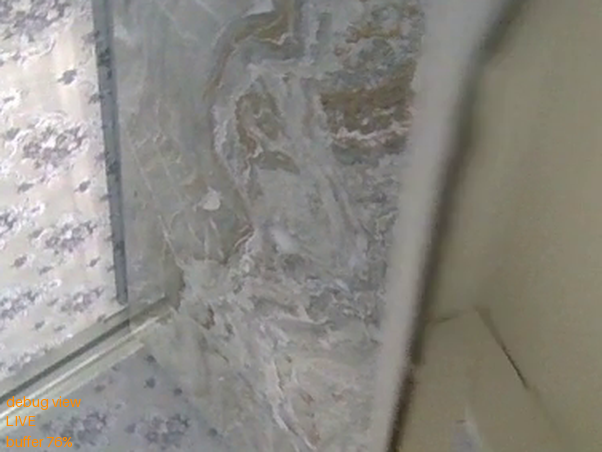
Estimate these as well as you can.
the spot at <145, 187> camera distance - 48.1cm.
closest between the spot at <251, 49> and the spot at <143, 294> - The spot at <251, 49>.
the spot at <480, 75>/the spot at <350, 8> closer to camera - The spot at <480, 75>.
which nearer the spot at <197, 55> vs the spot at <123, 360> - The spot at <197, 55>.
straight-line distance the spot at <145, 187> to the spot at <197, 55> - 16.4cm.
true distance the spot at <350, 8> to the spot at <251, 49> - 7.4cm.
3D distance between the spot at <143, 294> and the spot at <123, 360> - 16.3cm.
